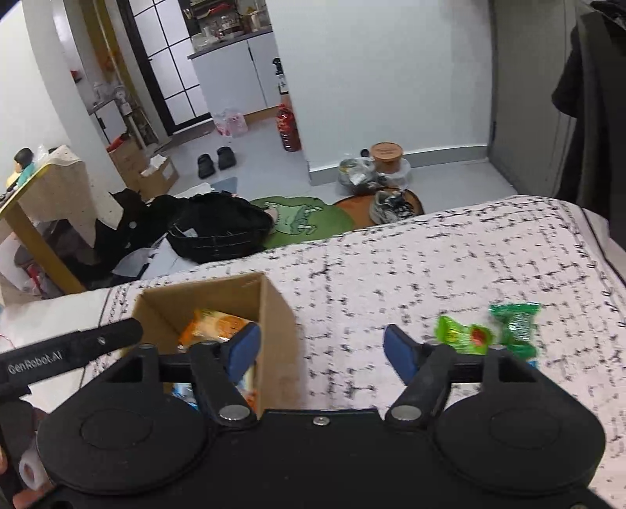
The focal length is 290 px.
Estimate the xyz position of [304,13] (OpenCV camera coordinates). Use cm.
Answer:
(-6.6, -92.8, 82.3)

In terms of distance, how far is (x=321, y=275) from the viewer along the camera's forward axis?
0.362 m

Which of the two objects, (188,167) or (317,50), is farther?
(188,167)

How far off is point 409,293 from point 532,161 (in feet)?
3.461

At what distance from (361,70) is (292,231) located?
0.729 m

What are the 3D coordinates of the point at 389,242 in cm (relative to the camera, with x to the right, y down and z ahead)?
(8.7, -1.9, 36.9)

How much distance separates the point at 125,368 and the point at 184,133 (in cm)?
313.2

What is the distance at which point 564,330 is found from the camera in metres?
0.220

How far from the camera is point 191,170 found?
1.845 meters

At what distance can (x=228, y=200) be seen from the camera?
1.073 meters

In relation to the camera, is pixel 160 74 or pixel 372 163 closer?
pixel 372 163

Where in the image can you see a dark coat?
(594, 118)

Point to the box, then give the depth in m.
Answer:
(274, 332), 0.237 m

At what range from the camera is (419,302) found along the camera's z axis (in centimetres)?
30.1

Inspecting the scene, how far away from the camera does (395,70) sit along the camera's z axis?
1004 mm

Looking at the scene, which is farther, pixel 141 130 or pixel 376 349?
pixel 141 130

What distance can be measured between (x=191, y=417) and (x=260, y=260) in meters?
0.357

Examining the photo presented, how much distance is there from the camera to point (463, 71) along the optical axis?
3.188 feet

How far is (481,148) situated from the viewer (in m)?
1.228
